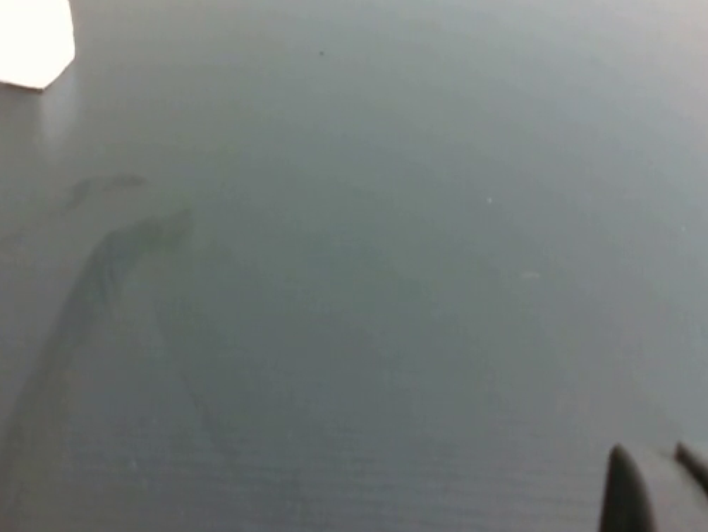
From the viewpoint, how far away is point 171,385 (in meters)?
0.253

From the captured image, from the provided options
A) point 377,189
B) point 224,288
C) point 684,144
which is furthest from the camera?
point 684,144

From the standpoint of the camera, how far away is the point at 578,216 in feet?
1.160

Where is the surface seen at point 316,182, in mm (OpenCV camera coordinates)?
(-15, -34, 346)

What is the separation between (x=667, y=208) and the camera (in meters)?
0.368

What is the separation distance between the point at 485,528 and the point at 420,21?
0.323 metres

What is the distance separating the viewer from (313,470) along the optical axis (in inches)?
9.39

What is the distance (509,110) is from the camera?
41.5 centimetres

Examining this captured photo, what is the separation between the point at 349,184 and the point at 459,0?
0.215 m

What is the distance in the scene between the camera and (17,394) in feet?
0.794

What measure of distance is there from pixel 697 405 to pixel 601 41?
0.905 feet

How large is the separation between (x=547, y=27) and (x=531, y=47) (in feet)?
0.108

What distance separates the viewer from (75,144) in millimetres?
341

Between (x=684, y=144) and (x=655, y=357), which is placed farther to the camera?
(x=684, y=144)

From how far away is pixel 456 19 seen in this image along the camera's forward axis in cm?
49.0

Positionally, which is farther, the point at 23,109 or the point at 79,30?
the point at 79,30

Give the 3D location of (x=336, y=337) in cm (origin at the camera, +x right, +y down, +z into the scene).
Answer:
(-0.6, 2.4, 27.9)

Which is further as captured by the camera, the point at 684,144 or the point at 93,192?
the point at 684,144

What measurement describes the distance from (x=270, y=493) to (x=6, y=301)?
0.109 metres

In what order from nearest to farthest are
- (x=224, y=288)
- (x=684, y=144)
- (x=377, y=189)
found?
1. (x=224, y=288)
2. (x=377, y=189)
3. (x=684, y=144)

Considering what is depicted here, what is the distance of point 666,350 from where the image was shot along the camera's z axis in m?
0.299

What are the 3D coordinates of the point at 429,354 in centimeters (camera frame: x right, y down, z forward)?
(2.5, 2.9, 28.0)

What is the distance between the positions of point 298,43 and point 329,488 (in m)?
0.272
